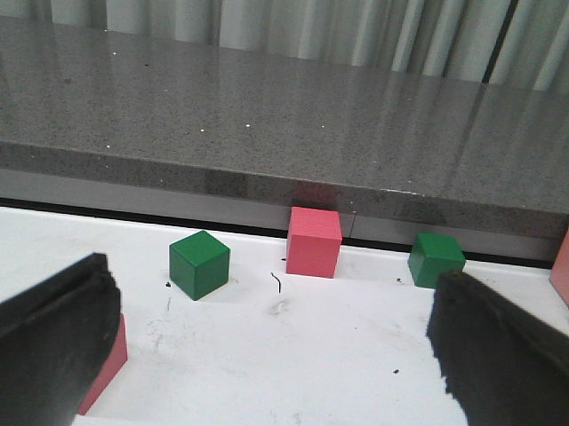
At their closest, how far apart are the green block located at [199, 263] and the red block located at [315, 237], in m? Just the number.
0.069
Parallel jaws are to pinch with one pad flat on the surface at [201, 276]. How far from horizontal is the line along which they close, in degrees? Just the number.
1
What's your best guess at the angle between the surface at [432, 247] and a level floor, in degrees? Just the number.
2
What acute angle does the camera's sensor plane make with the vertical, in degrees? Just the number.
33
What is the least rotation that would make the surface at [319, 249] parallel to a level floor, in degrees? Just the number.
89
